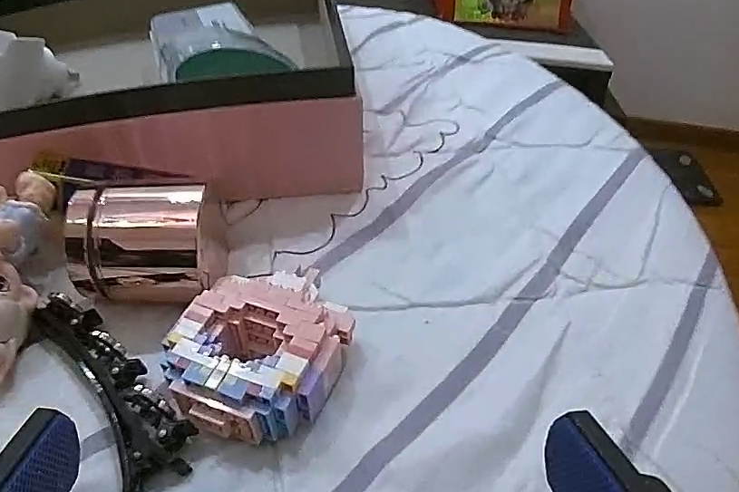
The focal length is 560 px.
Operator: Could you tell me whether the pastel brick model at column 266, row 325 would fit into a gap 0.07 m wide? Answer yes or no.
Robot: yes
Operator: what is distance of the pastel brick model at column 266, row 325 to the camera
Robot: The pastel brick model at column 266, row 325 sits about 6.7 in away.
